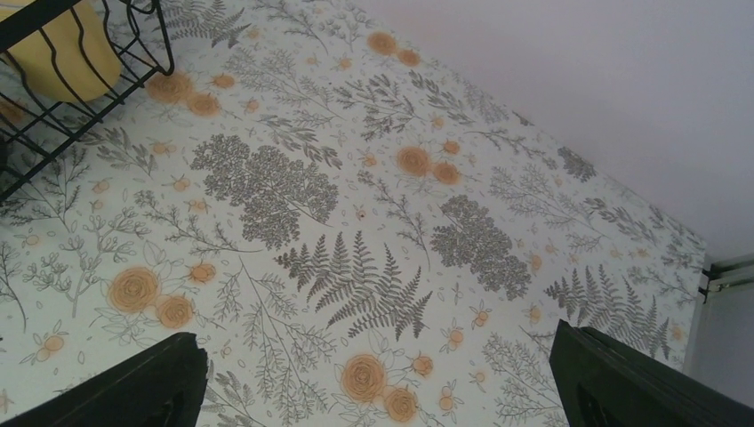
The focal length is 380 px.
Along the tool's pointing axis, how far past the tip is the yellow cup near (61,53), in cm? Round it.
Looking down the gripper's axis, the fingertips are behind the yellow cup near (61,53) by 25 cm.
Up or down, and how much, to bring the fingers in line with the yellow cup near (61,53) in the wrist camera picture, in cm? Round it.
For the arm to point straight at the yellow cup near (61,53), its up/down shift in the gripper's own frame is 6 cm up.
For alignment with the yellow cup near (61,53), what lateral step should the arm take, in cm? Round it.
The TCP must translate sideways to align with the yellow cup near (61,53), by 26 cm to the left.
